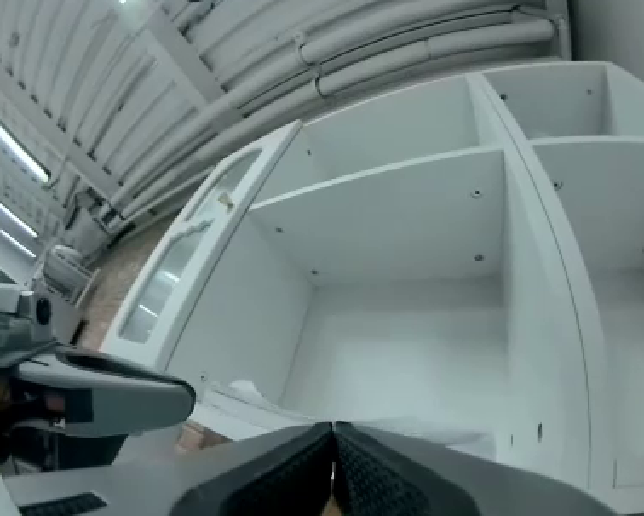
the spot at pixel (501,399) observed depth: 27.6cm
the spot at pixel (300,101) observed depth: 113.1cm
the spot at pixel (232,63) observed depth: 138.6cm
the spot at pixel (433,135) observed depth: 53.9cm
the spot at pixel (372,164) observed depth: 63.9cm
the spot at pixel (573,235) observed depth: 14.7cm
